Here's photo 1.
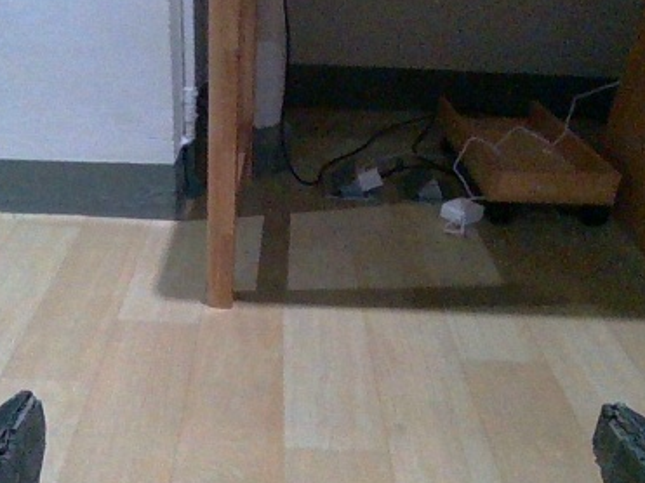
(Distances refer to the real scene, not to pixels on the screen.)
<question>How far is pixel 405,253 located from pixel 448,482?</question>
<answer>526 mm</answer>
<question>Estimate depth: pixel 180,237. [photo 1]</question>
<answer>1216 mm</answer>
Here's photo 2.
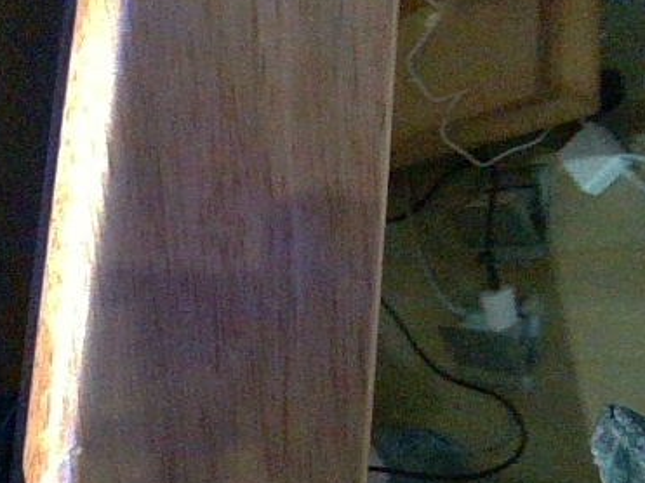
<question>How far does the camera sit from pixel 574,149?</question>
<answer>777 mm</answer>
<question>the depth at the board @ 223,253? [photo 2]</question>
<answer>80 mm</answer>
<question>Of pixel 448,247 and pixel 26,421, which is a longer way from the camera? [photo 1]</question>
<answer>pixel 448,247</answer>
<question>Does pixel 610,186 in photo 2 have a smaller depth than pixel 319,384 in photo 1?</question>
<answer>yes</answer>
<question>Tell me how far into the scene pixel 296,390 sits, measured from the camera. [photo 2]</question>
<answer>83 mm</answer>
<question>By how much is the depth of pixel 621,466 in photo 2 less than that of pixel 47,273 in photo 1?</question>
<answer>979 mm</answer>
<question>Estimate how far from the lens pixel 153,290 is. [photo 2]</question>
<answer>75 mm</answer>
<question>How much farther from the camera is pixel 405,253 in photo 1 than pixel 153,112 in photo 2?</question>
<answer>1158 mm</answer>
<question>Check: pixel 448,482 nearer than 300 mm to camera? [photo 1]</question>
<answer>no</answer>
